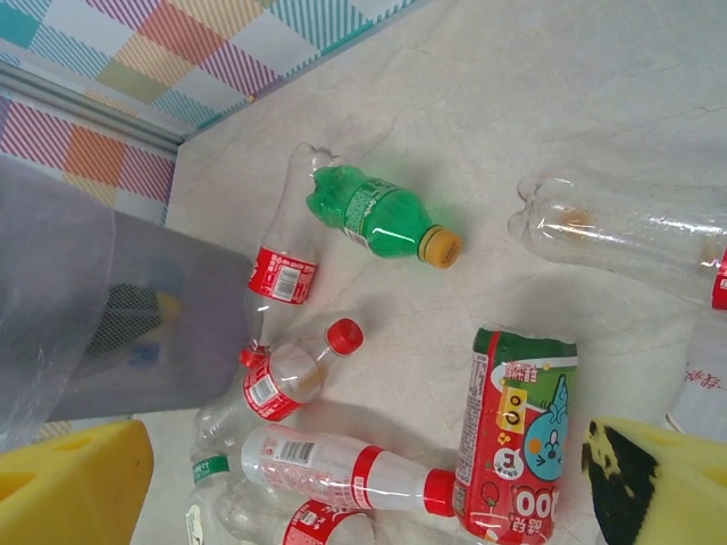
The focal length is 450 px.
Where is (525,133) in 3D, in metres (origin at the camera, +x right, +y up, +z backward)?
(0.132, 0.111, -0.350)

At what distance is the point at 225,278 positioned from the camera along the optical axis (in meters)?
0.515

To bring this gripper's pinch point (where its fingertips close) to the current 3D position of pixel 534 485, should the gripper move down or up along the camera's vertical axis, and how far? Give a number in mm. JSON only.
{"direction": "down", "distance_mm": 84}

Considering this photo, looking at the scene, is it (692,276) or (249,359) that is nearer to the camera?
(692,276)

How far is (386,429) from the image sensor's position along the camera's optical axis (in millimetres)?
386

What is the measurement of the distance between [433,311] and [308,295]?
166mm

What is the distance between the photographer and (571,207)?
1.021 feet

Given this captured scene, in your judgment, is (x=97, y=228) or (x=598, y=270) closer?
(x=598, y=270)

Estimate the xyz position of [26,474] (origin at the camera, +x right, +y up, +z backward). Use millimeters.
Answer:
(-52, -31, -69)

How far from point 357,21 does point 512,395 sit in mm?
474

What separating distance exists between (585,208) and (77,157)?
2.642 ft

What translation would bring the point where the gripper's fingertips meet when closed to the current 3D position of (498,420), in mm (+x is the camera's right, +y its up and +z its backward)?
(80, -50, -165)

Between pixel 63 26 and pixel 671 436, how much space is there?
0.769 meters

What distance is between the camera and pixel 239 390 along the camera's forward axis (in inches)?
18.09

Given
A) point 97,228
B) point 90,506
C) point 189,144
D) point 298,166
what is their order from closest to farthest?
1. point 90,506
2. point 97,228
3. point 298,166
4. point 189,144

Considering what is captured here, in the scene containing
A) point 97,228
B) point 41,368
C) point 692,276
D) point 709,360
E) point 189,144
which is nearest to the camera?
point 709,360

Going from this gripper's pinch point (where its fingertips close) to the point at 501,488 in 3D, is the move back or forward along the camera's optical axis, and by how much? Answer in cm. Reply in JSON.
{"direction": "forward", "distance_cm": 15.8}

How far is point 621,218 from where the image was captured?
290 mm

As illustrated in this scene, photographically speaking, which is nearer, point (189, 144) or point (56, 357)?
point (56, 357)

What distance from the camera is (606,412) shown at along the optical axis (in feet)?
0.901

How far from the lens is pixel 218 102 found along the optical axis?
738 millimetres

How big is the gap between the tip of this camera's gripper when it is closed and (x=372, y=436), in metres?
0.322

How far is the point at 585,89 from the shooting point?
12.74 inches

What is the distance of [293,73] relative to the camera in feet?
2.050

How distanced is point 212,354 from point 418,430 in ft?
0.763

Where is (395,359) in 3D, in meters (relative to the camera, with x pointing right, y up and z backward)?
(0.033, -0.075, -0.394)

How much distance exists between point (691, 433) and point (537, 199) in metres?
0.181
